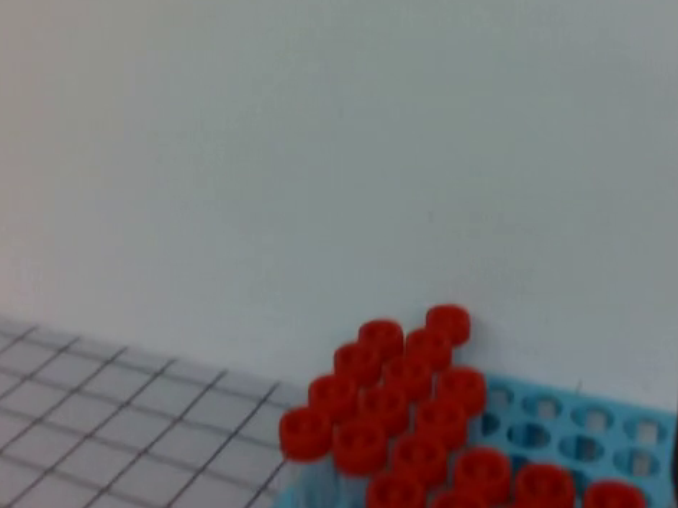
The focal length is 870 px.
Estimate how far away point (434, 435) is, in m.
0.448
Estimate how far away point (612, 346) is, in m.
0.526
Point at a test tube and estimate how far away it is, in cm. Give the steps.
Position in the image: (360, 439)
Edge pixels: (336, 464), (385, 464)
Size in pixels = 385 - 336 = 49 px
True size ~ 2.4 cm
Distance from the camera = focal length * true size / size in pixels = 870 * 2.4 / 49 = 42.6 cm
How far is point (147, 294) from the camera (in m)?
0.645
